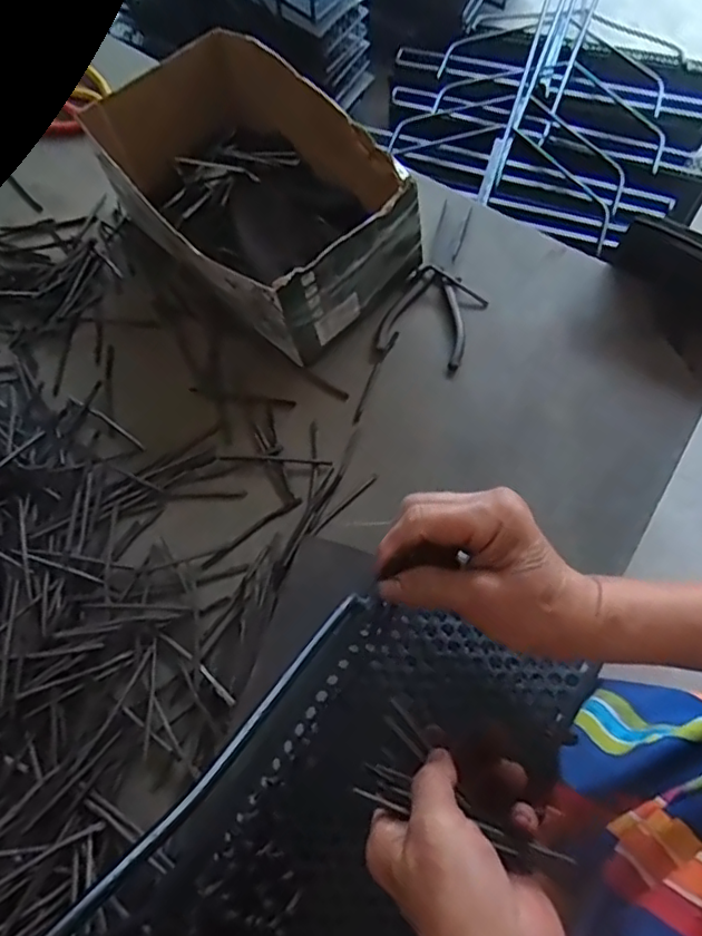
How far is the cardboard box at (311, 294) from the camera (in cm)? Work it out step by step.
Edges: (142, 73), (372, 301)
Actual size ≈ 30.6 cm
Apparent size = √((372 - 142)² + (301 - 73)²) = 324 px
Focal length ≈ 650 px
Depth = focal length · actual size / apparent size = 650 · 30.6 / 324 = 61.4 cm
